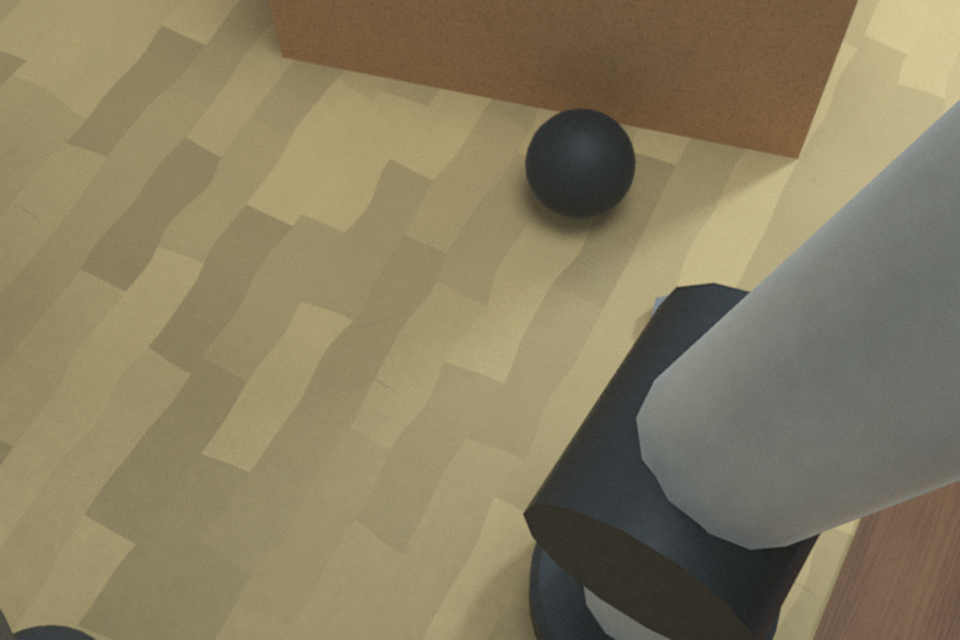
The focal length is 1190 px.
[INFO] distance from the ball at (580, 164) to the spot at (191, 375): 22 cm.
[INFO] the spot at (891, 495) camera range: 27 cm.
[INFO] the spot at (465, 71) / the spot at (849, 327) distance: 46 cm.
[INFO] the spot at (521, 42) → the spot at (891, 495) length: 41 cm.
